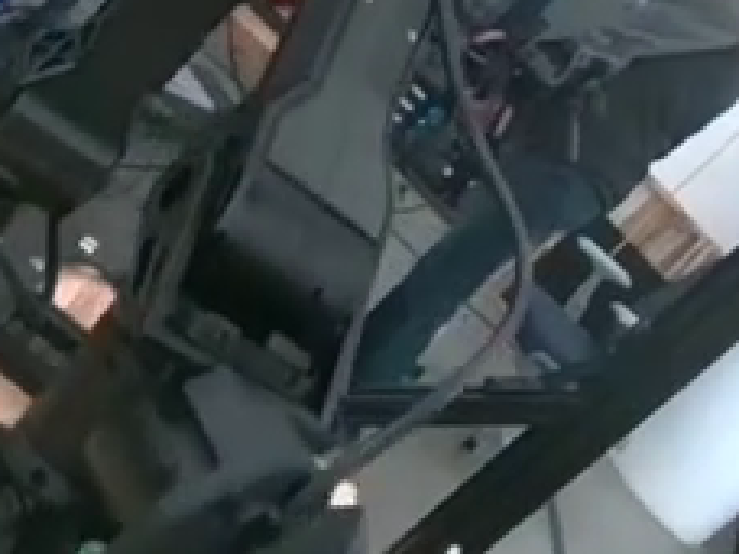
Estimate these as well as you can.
What's the depth to pixel 354,121? Tell me briefly.
Measured from the camera, pixel 354,121 is 14.6 inches away.

Give the depth of pixel 623,289 relative to the camera. Use a full sentence.
The distance between the camera and pixel 623,289 comes out to 135.3 inches.

What depth does the camera see pixel 56,147 at? Tell me briefly.
The distance from the camera to pixel 56,147 is 23.9 inches.

